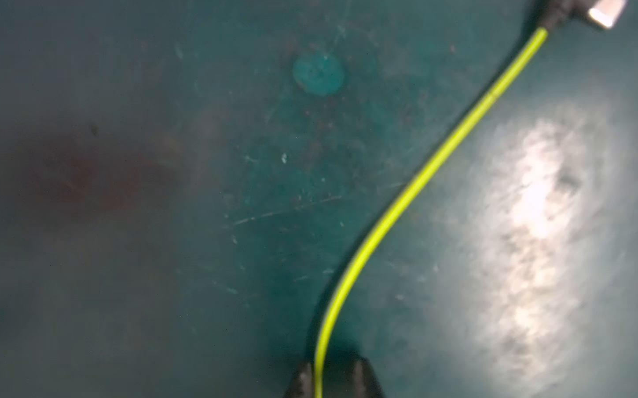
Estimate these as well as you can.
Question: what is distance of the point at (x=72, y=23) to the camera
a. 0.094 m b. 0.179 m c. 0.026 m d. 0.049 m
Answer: a

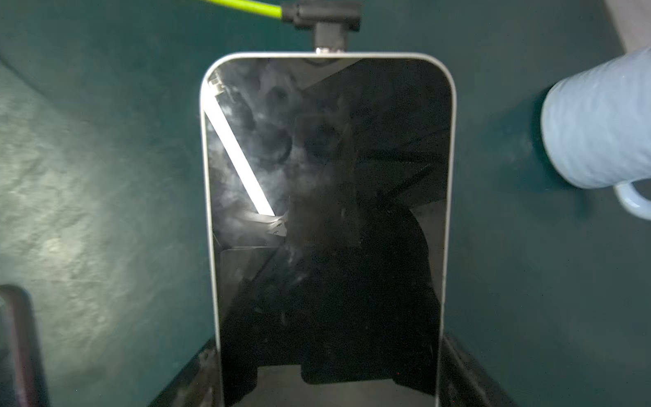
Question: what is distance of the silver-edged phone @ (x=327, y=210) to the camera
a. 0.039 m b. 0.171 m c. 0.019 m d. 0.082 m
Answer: d

